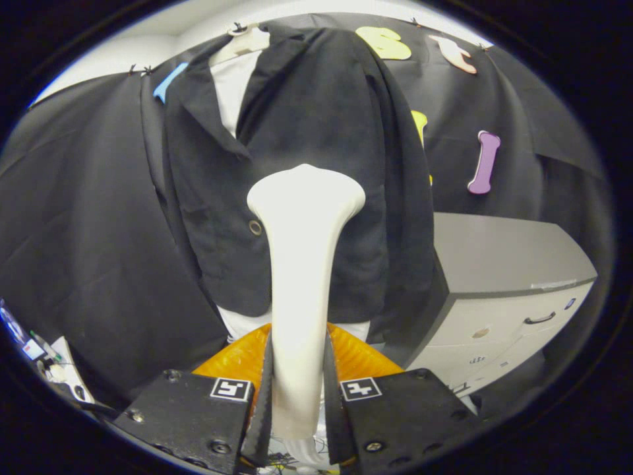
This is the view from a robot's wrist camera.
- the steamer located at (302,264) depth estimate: 12.8 cm
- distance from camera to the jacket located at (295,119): 23.7 cm
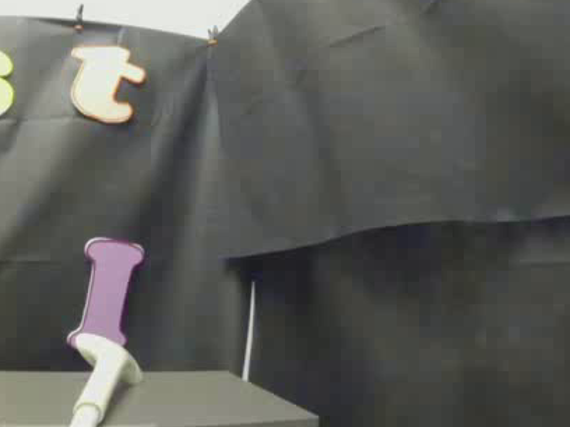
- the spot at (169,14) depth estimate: 117.8 cm
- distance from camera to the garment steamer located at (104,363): 48.2 cm
